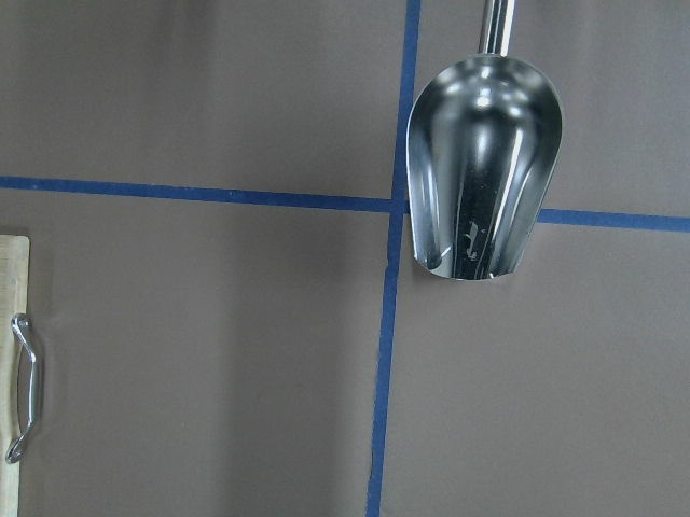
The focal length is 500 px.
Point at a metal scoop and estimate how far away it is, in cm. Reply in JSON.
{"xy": [485, 121], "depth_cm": 31.4}
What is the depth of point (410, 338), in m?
0.363
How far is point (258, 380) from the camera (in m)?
0.377
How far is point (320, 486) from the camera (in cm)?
37.3
